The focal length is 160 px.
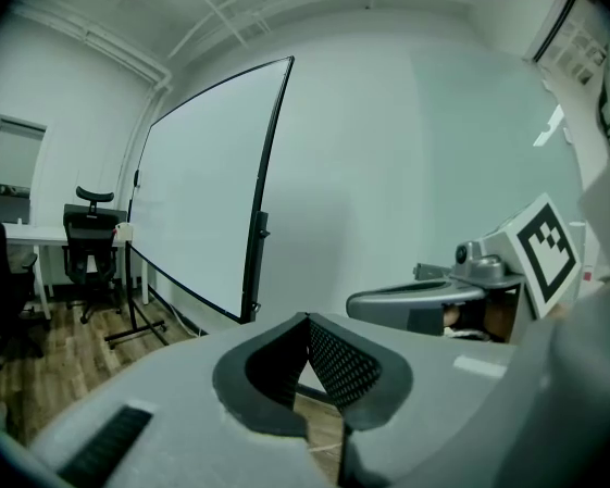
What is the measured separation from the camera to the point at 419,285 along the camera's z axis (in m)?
0.151

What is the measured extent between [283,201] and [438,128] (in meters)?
0.990

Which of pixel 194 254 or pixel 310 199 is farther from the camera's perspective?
pixel 310 199

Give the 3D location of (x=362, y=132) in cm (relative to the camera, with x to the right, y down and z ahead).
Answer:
(31.8, -61.7, 76.3)

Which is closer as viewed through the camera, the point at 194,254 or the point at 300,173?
the point at 194,254

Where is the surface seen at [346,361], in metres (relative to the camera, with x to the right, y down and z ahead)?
(0.019, 0.054, 0.066)

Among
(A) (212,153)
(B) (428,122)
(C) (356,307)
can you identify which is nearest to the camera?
(C) (356,307)

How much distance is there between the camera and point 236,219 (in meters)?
0.442

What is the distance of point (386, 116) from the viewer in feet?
2.343

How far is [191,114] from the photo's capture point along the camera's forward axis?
57.4cm

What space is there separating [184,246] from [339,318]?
66.5cm

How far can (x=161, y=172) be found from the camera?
0.657 metres

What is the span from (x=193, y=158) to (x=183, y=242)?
0.344 metres

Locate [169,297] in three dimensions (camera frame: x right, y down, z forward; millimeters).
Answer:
(-1456, 590, 1442)

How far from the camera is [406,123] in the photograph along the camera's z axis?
682 millimetres

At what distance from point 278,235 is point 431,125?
3.545 feet

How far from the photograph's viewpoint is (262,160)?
407mm

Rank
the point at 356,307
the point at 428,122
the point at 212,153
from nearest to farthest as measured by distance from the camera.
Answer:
the point at 356,307 < the point at 212,153 < the point at 428,122

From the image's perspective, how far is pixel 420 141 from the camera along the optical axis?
0.667 m

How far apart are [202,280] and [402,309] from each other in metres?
0.587

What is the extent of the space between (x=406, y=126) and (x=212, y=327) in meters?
1.940

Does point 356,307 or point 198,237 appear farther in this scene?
point 198,237

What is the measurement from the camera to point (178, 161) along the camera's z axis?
1.920 ft
